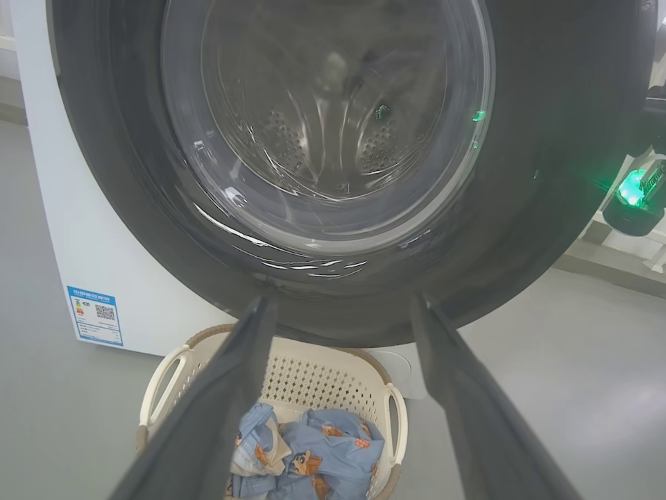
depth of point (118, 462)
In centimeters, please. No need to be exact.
44 centimeters.

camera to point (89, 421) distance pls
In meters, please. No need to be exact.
0.48 meters.

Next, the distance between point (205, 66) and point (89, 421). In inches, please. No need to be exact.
19 inches.

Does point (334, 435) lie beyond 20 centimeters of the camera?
Yes.

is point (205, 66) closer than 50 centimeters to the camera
Yes.

